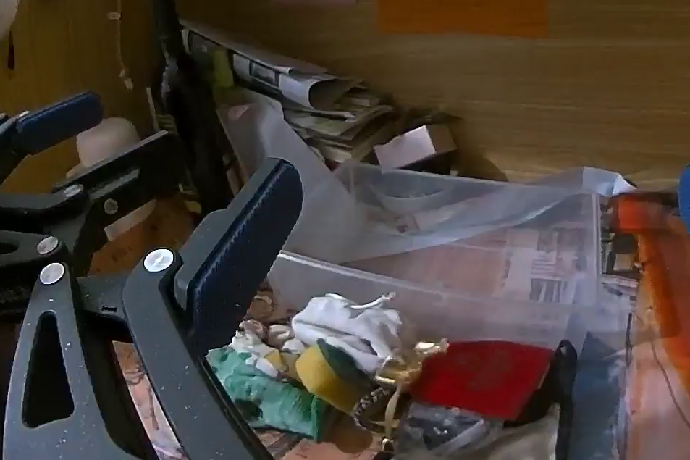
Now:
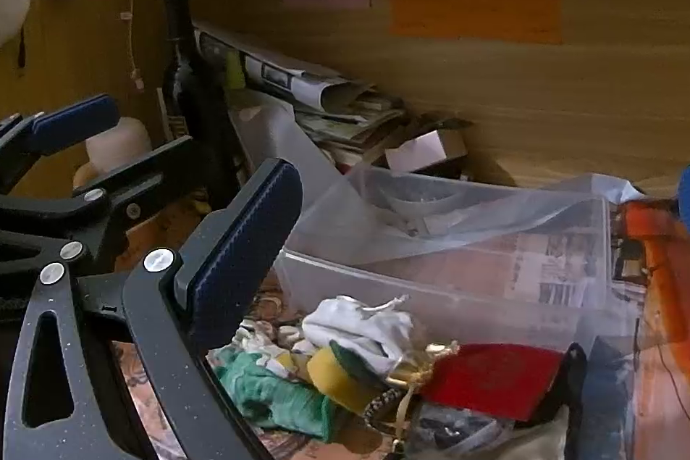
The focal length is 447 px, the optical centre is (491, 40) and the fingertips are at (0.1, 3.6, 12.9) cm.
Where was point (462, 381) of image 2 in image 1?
[451, 379]
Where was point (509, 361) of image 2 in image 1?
[498, 359]
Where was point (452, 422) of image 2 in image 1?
[441, 421]
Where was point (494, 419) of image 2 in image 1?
[483, 418]
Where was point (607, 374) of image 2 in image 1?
[598, 371]
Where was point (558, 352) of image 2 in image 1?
[548, 349]
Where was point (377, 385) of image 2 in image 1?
[366, 384]
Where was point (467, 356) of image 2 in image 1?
[456, 354]
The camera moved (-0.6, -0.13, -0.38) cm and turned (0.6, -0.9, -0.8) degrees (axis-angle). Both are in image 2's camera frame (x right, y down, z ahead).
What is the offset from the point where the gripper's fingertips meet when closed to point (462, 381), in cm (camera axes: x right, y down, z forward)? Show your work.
Same point in image 1: (451, 379)
Lens distortion: too large to triangulate
Depth by eye ~ 20.6 cm
Right of the camera ~ -1.7 cm
Down from the camera ~ 20.0 cm
From the fingertips = (right, down, depth) - fingertips = (-1.7, 20.0, 20.6) - (0.1, 3.6, 12.9) = (-1.8, 16.4, 7.7) cm
Would the fingertips close on that exact spot? no
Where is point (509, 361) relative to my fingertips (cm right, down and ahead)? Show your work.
Same point in image 1: (498, 359)
Lens distortion: too large to triangulate
Depth by eye ~ 22.6 cm
Right of the camera ~ 1.1 cm
Down from the camera ~ 20.1 cm
From the fingertips = (right, down, depth) - fingertips = (1.1, 20.1, 22.6) - (0.1, 3.6, 12.9) = (1.0, 16.5, 9.7) cm
Would the fingertips close on that exact spot? no
